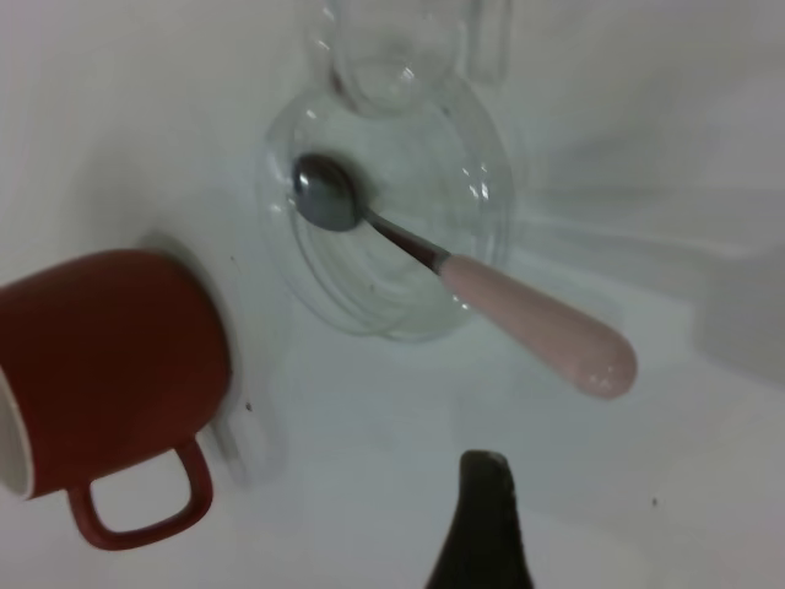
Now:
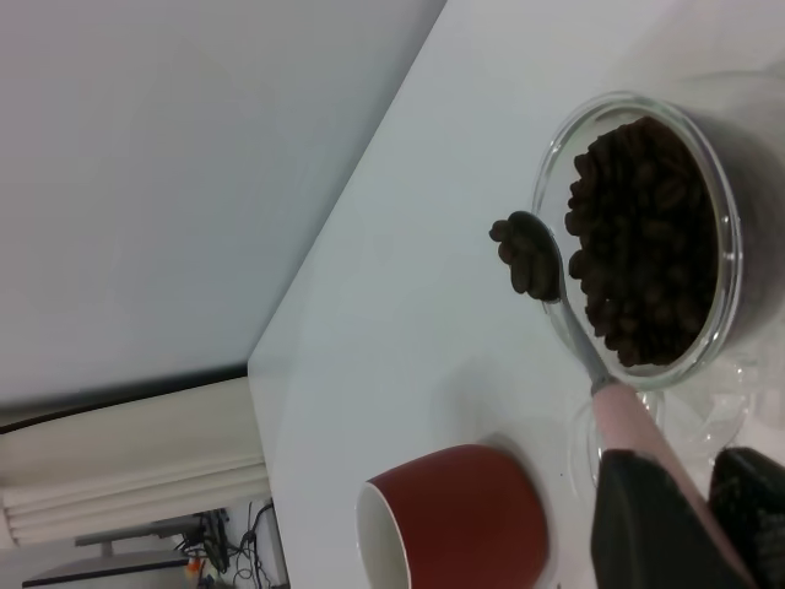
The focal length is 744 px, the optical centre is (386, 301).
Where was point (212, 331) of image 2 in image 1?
out of view
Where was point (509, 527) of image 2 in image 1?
[174, 339]
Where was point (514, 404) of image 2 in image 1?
[165, 187]
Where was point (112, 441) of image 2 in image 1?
out of view
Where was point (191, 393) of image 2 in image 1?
out of view
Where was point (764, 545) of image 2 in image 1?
on the gripper
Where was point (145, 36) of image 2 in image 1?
out of view
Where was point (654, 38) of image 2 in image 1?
out of view
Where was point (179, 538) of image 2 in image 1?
out of view
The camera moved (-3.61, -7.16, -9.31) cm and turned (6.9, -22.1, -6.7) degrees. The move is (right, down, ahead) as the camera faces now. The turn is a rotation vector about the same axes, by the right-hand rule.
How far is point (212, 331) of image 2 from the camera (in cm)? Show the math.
Same point in image 1: out of view, so can't triangulate
Estimated depth ≈ 88.7 cm
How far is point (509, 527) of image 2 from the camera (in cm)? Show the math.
Same point in image 1: (174, 339)
Lens distortion: small
Corrected for the turn = (174, 339) rotated by (-6.9, 22.1, 6.7) degrees = (458, 420)
Disparity in y = 420 - 527 = -107 px
Pixels from centre = 420 - 301 = 119 px
Depth = (focal length × move down - pixels from centre × move ahead) / disparity = (744 × (-7.16) - 119 × (-9.31)) / (-107) = (-5327.04 - (-1107.89)) / (-107) = -4219.15 / (-107) = 39.4 cm
